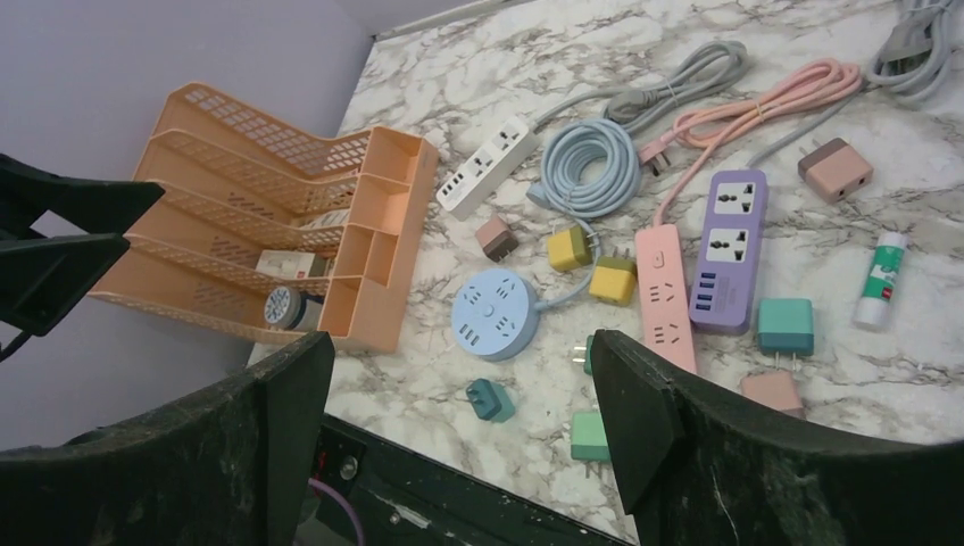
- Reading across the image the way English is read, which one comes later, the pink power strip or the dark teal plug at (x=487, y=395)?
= the pink power strip
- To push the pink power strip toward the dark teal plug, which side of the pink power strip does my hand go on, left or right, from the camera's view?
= right
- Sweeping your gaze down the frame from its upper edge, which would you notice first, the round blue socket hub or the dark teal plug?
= the round blue socket hub
